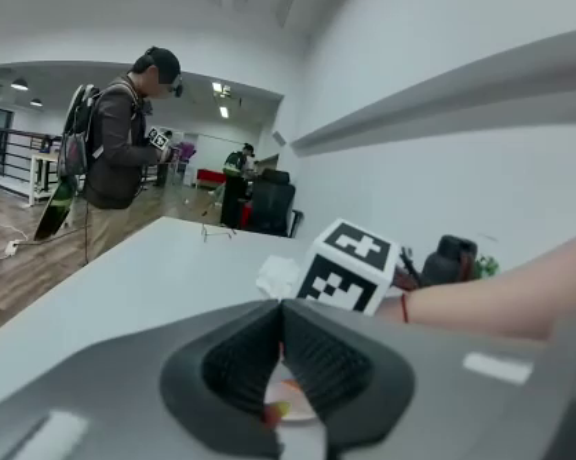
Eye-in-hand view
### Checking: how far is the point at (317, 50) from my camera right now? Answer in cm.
I'd estimate 176.5 cm.

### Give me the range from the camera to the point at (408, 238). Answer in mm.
I'd say 815 mm.

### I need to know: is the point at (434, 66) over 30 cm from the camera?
yes

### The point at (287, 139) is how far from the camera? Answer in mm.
2384 mm.

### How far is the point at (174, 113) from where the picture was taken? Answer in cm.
379.1 cm.

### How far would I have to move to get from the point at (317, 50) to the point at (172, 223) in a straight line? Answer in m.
My estimate is 2.328 m.

